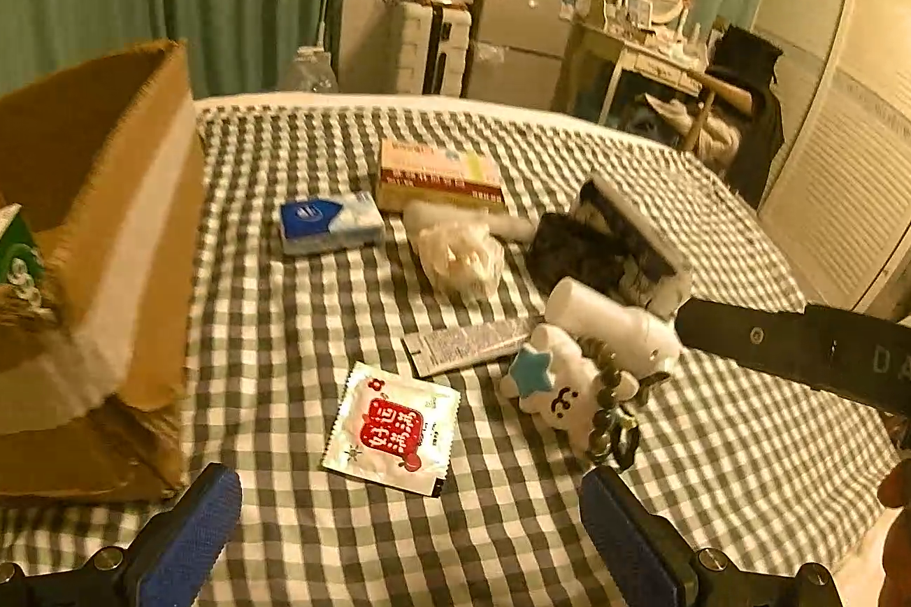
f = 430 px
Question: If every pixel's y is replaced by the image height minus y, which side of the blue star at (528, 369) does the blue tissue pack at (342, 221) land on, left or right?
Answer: left

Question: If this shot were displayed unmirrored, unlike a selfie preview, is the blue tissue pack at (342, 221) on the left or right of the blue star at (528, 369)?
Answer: left

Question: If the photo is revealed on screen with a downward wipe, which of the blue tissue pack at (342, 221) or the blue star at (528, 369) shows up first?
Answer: the blue tissue pack

